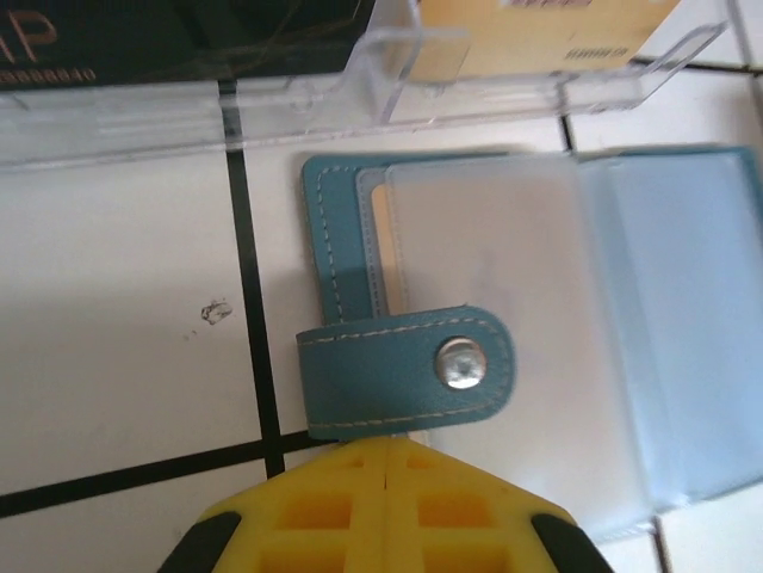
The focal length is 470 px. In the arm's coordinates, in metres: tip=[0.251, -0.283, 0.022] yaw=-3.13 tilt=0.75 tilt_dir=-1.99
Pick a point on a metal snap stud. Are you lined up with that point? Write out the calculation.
Metal snap stud: at (461, 361)
Where the gripper would land if it went straight down: (361, 452)
Gap right in the picture: about 0.009 m
Gap up in the picture: about 0.020 m
Picture right, in the arm's axes = (cos(yaw), sin(yaw)) = (cos(-3.13), sin(-3.13)) = (-1.000, -0.012)
Picture up, in the arm's axes = (-sin(yaw), cos(yaw)) = (0.012, -1.000)
Move = gap right * picture right + gap up * picture up = 0.009 * (-1.000, -0.012) + 0.020 * (0.012, -1.000) = (-0.009, -0.020) m
New position = tip + move = (0.251, -0.283) + (-0.009, -0.020) = (0.242, -0.303) m
Distance to move = sqrt((-0.009)^2 + (-0.020)^2) = 0.022 m
Lined up (within 0.02 m)? 0.022 >= 0.02, so no
